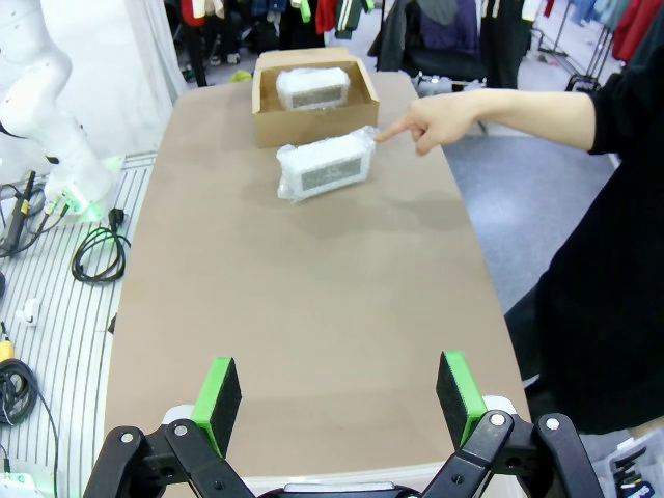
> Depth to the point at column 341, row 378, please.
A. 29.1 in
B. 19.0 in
B
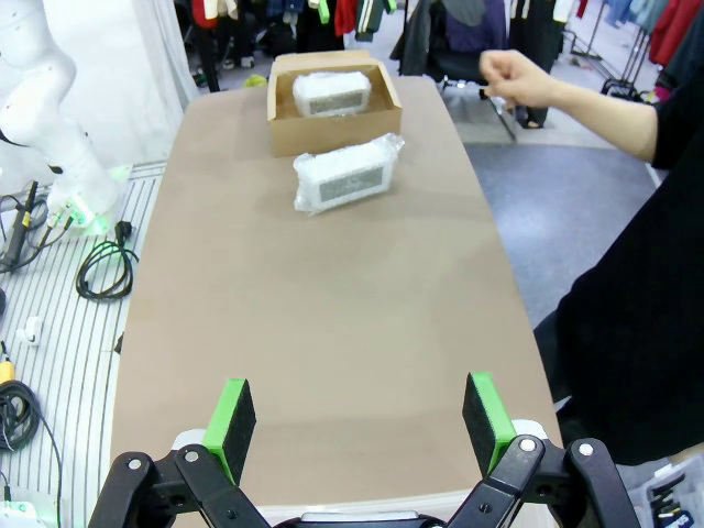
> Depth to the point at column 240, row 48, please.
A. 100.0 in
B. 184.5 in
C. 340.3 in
A
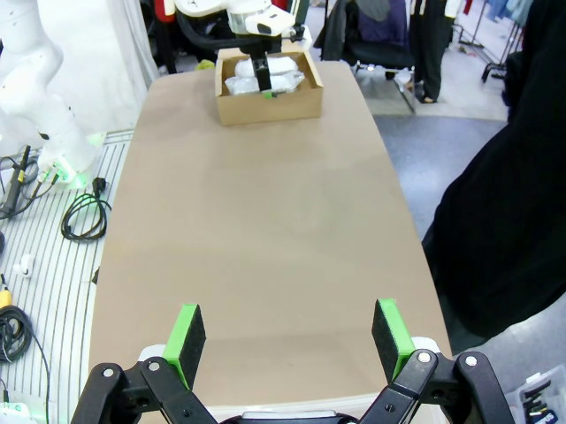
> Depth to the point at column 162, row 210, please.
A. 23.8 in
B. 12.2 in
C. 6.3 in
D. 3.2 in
A
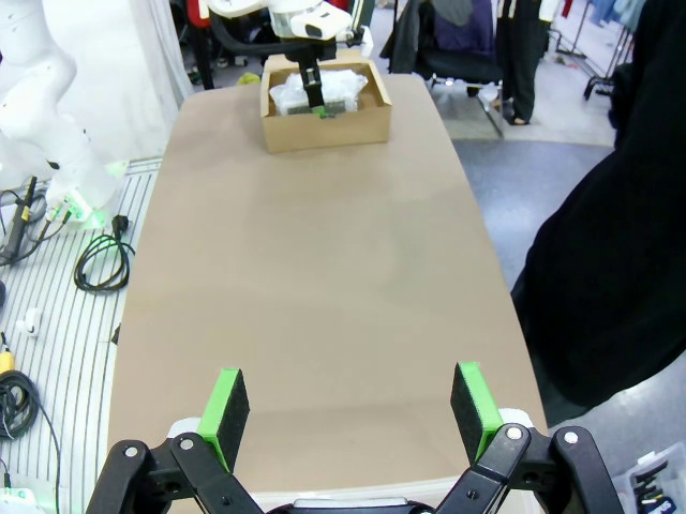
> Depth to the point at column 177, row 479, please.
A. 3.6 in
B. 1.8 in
A
